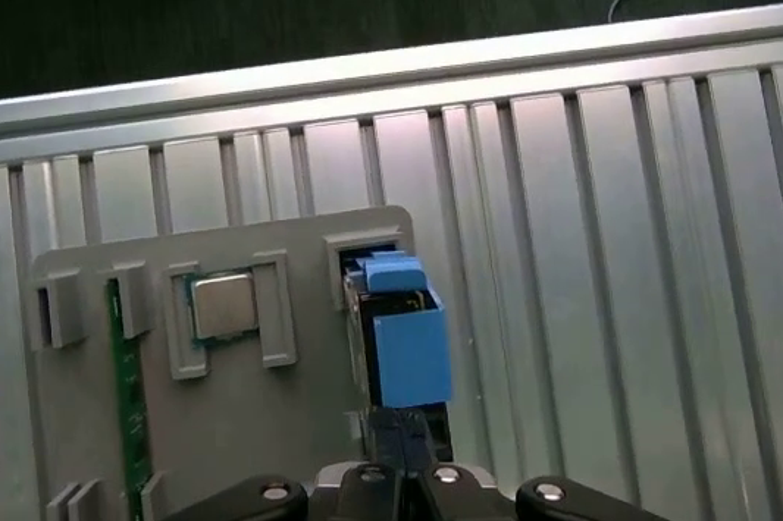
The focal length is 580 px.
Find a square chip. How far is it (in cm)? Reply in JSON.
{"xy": [222, 303], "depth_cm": 30.2}
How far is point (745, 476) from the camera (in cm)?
32.0
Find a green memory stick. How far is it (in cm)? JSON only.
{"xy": [130, 401], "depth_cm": 28.9}
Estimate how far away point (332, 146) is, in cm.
32.7
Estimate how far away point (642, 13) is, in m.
1.160
